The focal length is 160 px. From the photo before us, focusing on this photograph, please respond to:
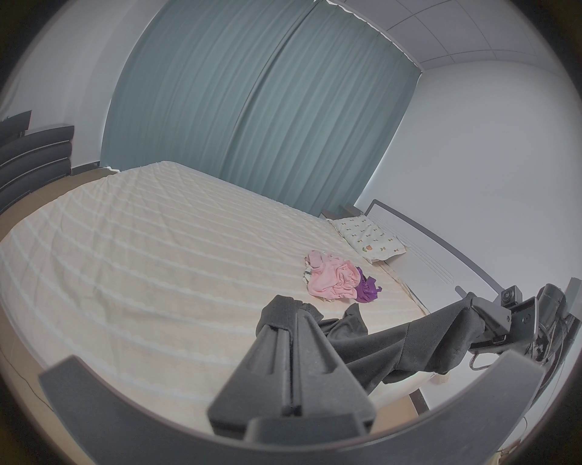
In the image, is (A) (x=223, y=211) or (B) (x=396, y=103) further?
(B) (x=396, y=103)

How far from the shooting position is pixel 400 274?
106.4 centimetres

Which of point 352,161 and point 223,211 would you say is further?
point 352,161

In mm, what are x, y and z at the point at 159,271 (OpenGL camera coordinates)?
(-339, -102, -329)

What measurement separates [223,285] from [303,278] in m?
0.31

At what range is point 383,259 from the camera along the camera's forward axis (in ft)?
3.51

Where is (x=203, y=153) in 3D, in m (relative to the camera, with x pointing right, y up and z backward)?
(-0.891, 0.806, -1.389)

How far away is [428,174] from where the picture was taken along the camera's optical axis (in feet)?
3.47

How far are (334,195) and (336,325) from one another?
1670 mm

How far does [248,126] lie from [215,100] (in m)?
0.44

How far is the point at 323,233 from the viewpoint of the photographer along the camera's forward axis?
4.000 ft

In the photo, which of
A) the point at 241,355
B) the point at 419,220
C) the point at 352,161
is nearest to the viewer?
the point at 241,355

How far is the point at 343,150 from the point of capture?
5.244 feet

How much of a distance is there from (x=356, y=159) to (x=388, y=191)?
1.769 feet

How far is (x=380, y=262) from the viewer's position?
1196 millimetres

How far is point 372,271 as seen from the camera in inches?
39.01

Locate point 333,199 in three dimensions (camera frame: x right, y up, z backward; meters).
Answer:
(0.534, 0.411, -1.886)

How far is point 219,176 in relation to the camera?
4.980 ft

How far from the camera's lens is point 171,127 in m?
1.19

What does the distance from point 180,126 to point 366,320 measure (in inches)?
83.75

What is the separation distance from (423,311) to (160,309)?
133.1 centimetres

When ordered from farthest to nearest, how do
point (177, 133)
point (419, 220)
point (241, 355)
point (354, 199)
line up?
point (354, 199)
point (177, 133)
point (419, 220)
point (241, 355)

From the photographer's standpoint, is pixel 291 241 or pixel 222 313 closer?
pixel 222 313
